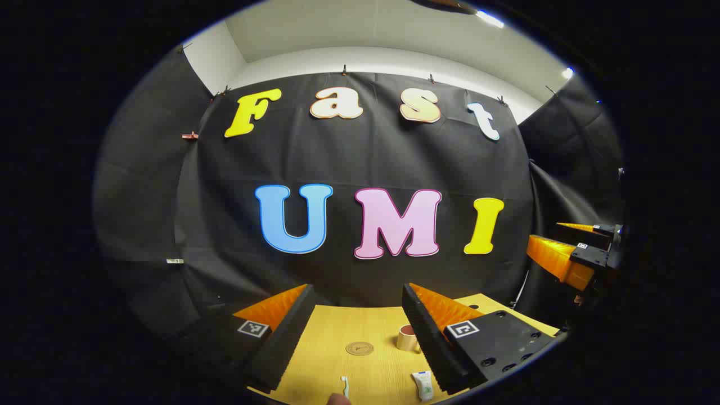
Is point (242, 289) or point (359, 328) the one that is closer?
point (359, 328)

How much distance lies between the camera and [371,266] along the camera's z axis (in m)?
0.700

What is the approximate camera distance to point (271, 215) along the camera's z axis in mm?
668

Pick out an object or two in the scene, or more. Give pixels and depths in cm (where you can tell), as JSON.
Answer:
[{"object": "tan cup", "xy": [406, 337], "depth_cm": 37.7}, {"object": "round brown coaster", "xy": [359, 349]}, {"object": "wooden desktop", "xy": [326, 343]}, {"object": "white toothbrush", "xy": [346, 387]}, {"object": "white toothpaste tube", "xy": [423, 385]}]

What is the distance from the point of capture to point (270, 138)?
673mm

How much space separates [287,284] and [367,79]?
120.0cm

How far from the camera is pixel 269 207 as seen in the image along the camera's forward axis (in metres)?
0.667

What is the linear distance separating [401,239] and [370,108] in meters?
0.654

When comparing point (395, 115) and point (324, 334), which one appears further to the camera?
point (395, 115)

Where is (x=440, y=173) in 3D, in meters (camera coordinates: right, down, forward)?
(0.341, -0.165, 0.693)

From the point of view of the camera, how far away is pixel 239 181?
2.175 ft

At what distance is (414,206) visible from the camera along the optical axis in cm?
68.9

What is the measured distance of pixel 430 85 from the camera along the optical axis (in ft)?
2.306

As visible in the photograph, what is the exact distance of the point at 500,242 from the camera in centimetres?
68.0

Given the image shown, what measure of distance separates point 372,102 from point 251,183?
67.5 centimetres

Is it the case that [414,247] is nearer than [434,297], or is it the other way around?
[434,297]

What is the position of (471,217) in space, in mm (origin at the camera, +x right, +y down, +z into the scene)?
(495, 50, 687)

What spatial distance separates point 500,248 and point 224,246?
1.338 m
